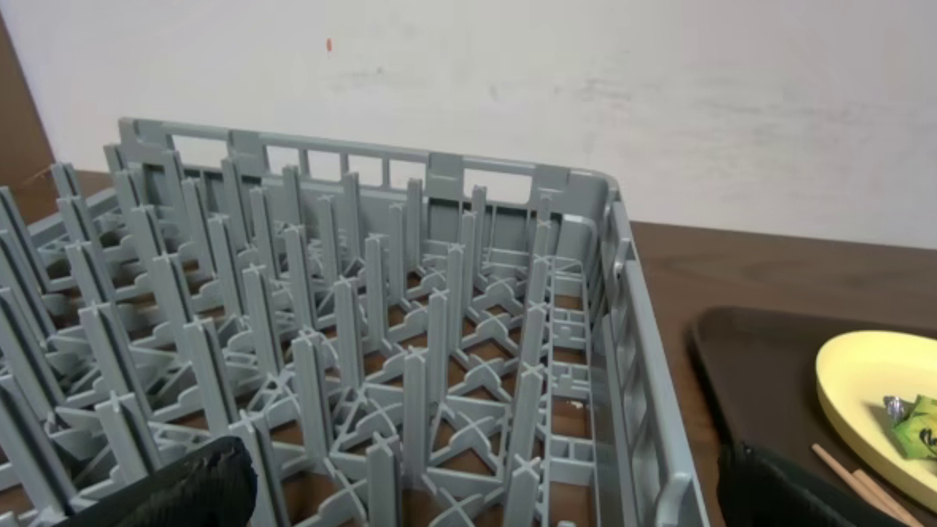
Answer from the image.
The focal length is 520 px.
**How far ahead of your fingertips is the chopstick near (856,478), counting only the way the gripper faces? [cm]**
14.9 cm.

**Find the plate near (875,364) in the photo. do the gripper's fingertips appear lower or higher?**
Lower.

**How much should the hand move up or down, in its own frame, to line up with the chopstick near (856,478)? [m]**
Down: 0.161 m.

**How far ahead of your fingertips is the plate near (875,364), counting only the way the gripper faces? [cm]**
26.0 cm.

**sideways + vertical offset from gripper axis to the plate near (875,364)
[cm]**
Right: 30.6 cm / down: 15.7 cm.

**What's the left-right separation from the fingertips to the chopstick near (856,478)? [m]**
Right: 0.221 m.

